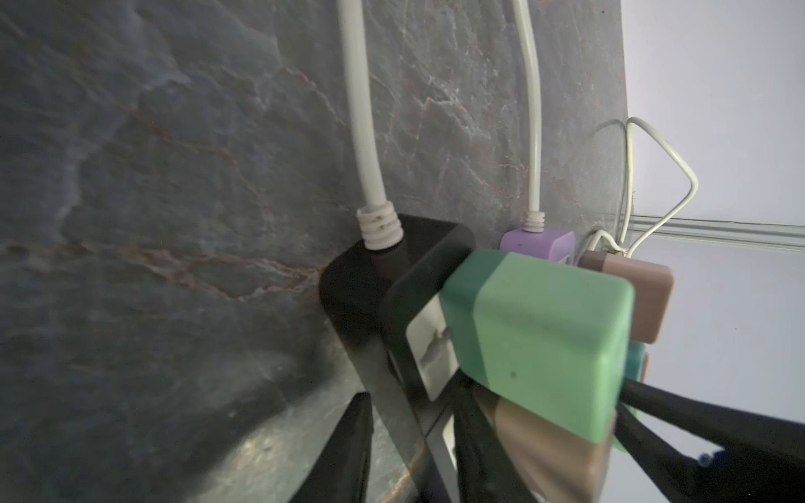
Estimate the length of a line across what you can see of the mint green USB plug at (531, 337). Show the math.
True size ≈ 4.3 cm
Opposite edges: (516, 402), (549, 261)
Size in pixels = sqrt((549 - 516)^2 + (402 - 261)^2) = 145 px
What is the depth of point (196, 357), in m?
0.072
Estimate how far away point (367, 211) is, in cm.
9.2
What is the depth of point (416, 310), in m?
0.085
